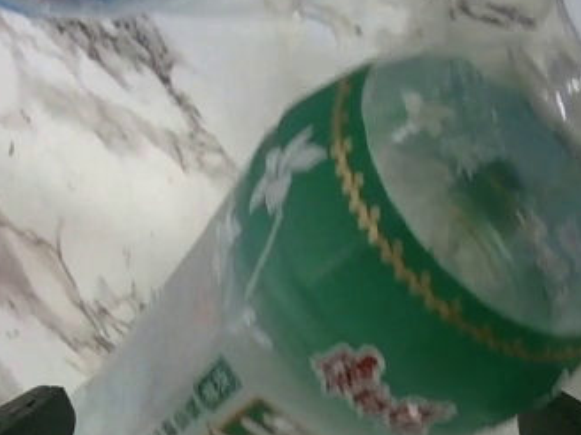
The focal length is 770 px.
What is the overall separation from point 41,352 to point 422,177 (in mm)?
258

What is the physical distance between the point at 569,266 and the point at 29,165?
219 mm

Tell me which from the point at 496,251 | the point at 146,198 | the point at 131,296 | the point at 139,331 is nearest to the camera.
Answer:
the point at 496,251

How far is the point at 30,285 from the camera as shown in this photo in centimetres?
30.7

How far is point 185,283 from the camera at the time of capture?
0.143 meters

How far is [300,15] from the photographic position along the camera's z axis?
0.583ft

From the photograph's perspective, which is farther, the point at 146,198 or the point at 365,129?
the point at 146,198

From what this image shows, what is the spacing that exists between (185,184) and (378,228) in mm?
129

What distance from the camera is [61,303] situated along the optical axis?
29.6 cm

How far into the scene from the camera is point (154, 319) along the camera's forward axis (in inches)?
6.14

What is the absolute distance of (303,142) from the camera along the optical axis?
11.1cm

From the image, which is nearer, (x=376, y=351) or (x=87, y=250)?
(x=376, y=351)

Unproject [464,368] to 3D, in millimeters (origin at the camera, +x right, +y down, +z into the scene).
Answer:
(24, 21, 104)

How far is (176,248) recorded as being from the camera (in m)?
0.235

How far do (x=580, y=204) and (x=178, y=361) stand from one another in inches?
3.03

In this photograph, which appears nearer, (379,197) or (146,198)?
(379,197)

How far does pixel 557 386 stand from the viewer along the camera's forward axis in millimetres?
111

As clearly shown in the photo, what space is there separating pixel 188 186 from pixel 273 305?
11.5 centimetres

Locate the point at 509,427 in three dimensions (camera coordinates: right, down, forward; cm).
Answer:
(5.1, 4.9, 17.2)

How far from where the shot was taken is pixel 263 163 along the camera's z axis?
119mm

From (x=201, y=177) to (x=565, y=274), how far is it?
0.429 ft

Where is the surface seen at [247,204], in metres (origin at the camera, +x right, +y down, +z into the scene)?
(-0.007, -0.002, 0.119)

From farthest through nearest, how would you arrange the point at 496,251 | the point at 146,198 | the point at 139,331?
1. the point at 146,198
2. the point at 139,331
3. the point at 496,251
